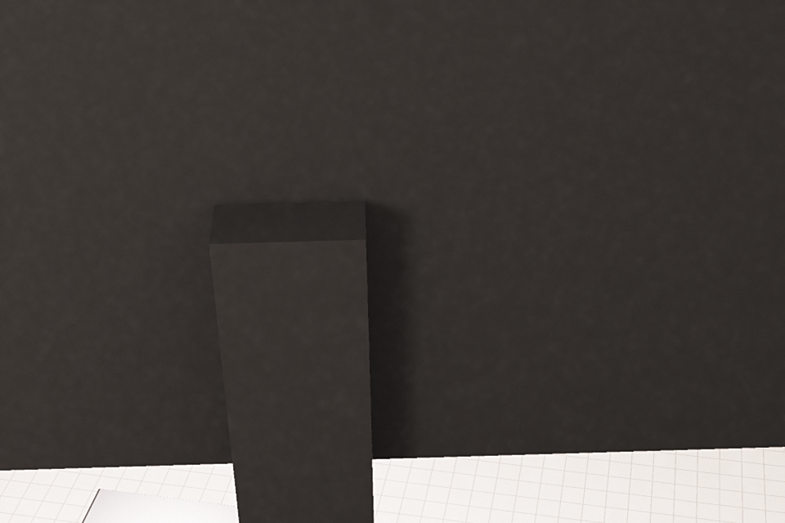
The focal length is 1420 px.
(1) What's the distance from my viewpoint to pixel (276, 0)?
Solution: 0.473 m
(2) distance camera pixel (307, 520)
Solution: 0.578 m
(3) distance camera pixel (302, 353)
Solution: 0.527 m
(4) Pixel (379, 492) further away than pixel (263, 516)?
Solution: yes
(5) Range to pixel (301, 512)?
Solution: 0.575 m
